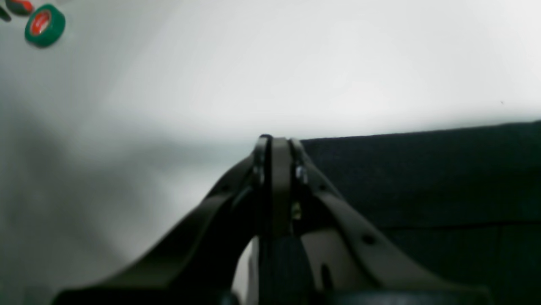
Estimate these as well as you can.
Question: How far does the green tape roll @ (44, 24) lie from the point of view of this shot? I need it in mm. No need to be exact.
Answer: approx. 300 mm

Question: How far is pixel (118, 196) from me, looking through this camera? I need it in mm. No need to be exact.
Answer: approx. 252 mm

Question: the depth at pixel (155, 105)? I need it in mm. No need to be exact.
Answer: approx. 263 mm

